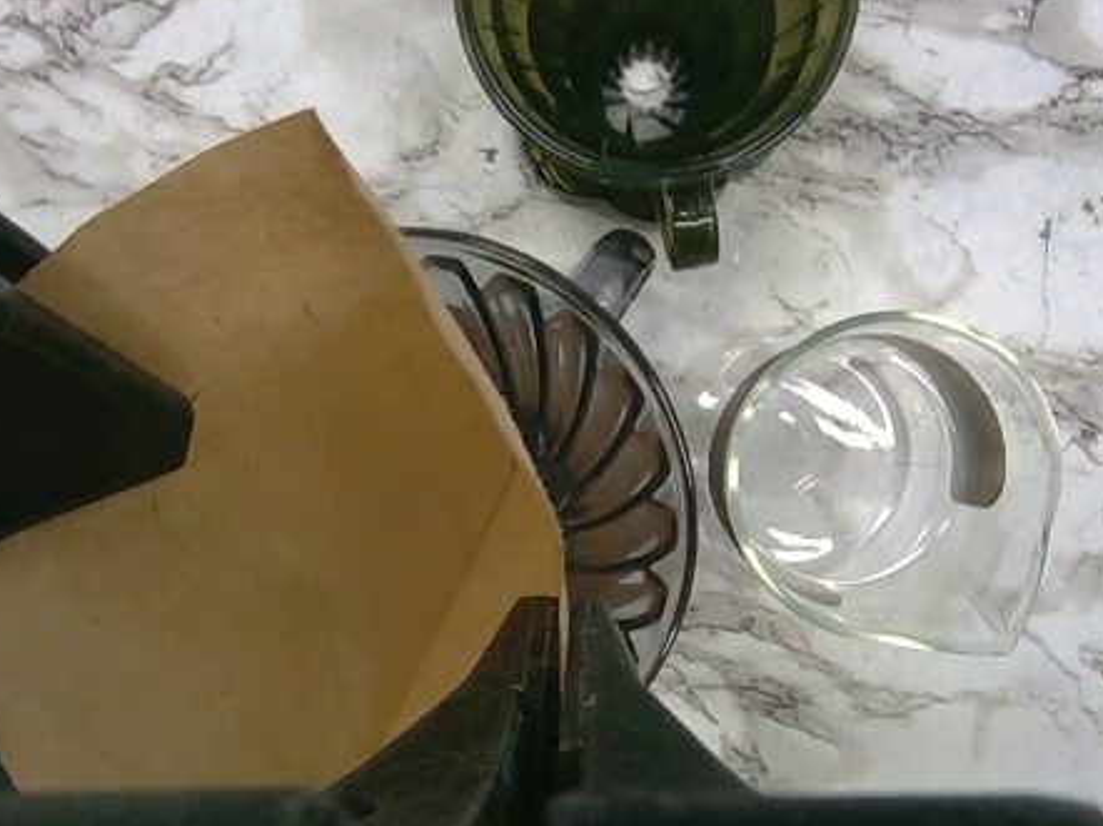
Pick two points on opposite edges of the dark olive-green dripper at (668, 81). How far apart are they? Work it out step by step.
Real size ≈ 9.1 cm
Endpoints: (480, 81), (832, 81)
Size in the image = 832 − 480 = 352 px
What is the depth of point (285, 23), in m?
0.334
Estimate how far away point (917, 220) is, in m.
0.338
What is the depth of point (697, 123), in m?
0.320
